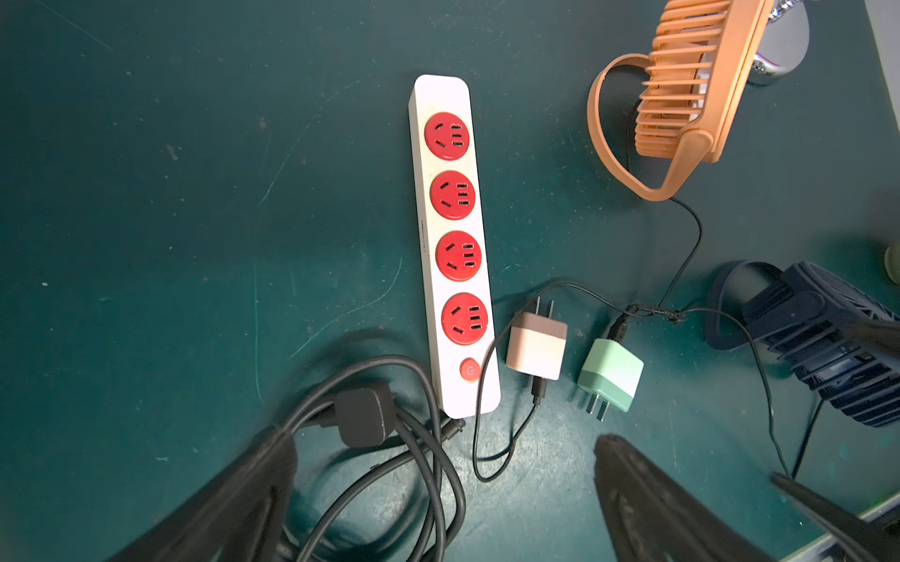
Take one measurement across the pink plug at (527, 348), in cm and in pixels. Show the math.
True size: about 4.6 cm
Edge pixels: (508, 345), (563, 354)
Size in pixels = sqrt((563 - 508)^2 + (354 - 345)^2) = 56 px
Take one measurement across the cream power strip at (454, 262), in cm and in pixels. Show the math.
True size: about 24.4 cm
Edge pixels: (438, 76), (469, 416)
Size in pixels = sqrt((469 - 438)^2 + (416 - 76)^2) = 341 px
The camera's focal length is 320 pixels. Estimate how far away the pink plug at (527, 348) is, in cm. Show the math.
Distance = focal length * true size / size in pixels = 320 * 4.6 / 56 = 26.3 cm
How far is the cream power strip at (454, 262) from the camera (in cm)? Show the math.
Distance = focal length * true size / size in pixels = 320 * 24.4 / 341 = 22.9 cm
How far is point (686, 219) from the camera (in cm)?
33.7
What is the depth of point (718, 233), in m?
0.35
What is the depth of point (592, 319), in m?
0.30
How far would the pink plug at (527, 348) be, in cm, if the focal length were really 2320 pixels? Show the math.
Distance = focal length * true size / size in pixels = 2320 * 4.6 / 56 = 190.6 cm
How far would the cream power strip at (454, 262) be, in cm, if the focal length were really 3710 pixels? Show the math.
Distance = focal length * true size / size in pixels = 3710 * 24.4 / 341 = 265.5 cm
